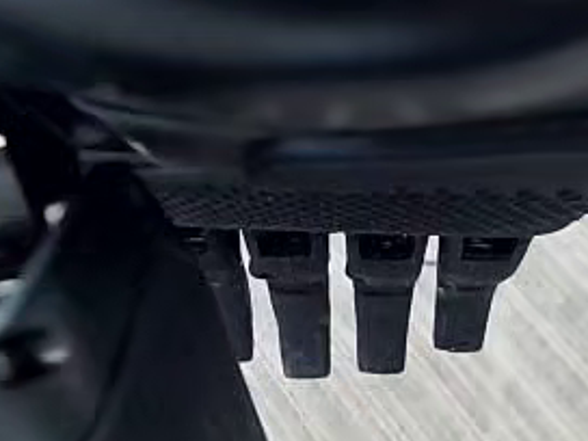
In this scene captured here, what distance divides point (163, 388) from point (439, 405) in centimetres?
56.1

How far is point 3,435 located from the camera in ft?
0.168

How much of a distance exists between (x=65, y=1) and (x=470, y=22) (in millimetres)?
30

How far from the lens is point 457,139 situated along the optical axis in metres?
0.068

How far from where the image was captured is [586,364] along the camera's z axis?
1.795 ft

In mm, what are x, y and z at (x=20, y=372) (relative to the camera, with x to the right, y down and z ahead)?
(-20, 12, 51)

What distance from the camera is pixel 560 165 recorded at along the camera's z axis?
0.234 feet

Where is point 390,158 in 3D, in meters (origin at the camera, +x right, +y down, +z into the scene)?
(0.011, -0.007, 0.071)

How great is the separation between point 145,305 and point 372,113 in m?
0.028

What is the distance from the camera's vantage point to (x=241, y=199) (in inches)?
3.22

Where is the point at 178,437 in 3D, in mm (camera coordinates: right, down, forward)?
(-11, 21, 63)

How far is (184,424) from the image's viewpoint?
63 mm

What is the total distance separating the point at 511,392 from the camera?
0.562 metres

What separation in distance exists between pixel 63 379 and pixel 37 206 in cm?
1.5

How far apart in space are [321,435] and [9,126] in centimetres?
59.4

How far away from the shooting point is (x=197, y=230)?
121mm

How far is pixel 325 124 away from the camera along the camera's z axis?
64 millimetres
